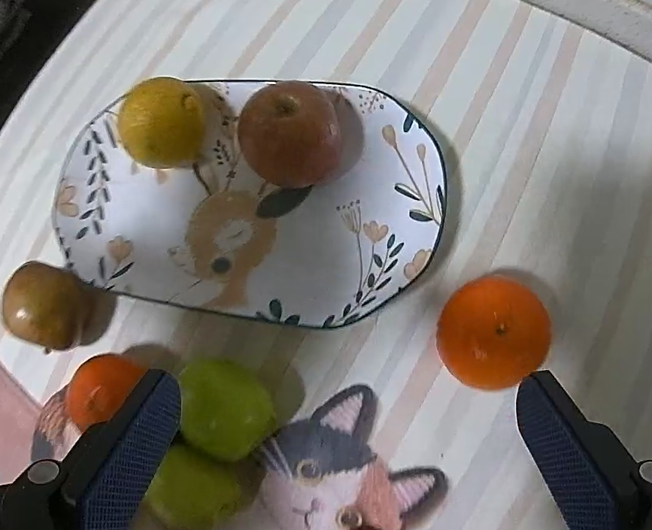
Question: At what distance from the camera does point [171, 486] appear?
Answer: 22.9 centimetres

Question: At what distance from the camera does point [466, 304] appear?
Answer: 23.7 centimetres

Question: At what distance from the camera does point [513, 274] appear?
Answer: 27.4 centimetres

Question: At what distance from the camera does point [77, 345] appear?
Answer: 29.1 centimetres

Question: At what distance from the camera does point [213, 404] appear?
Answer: 23.8 centimetres

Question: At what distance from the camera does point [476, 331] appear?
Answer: 22.8 centimetres

